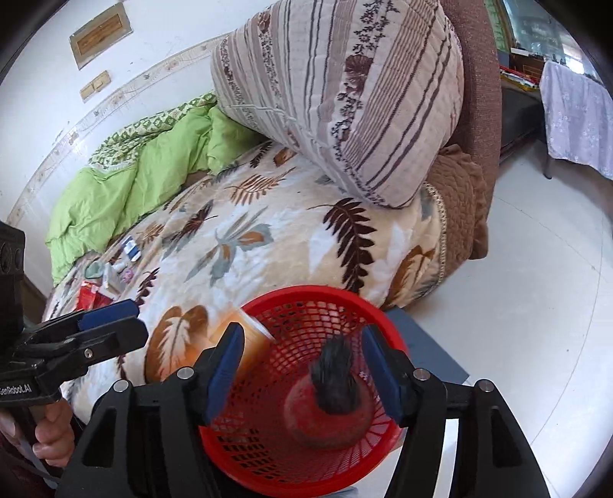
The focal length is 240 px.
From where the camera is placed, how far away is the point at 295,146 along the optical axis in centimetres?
47.0

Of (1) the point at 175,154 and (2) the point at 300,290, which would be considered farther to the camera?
(1) the point at 175,154

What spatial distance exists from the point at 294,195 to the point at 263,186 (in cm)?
12.4

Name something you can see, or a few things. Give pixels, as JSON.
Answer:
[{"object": "patterned border strip", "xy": [126, 99]}]

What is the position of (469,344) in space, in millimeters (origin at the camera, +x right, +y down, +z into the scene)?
(465, 221, 505)

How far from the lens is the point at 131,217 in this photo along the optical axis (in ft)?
2.259

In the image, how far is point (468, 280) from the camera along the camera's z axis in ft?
2.080

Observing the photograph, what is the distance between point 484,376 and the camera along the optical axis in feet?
1.393

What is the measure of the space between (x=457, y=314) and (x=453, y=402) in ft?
2.188

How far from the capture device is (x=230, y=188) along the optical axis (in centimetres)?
54.0

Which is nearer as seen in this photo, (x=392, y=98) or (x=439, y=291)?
(x=392, y=98)

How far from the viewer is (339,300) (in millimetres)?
231

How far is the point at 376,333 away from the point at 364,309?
0.349ft

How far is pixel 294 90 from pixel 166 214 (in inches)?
20.69

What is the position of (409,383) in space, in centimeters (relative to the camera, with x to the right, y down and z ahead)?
(3.8, 4.3, 7.1)

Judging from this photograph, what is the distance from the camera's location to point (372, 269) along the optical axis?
0.300 meters

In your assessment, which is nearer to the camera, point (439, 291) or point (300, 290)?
point (300, 290)

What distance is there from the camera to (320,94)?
0.222m
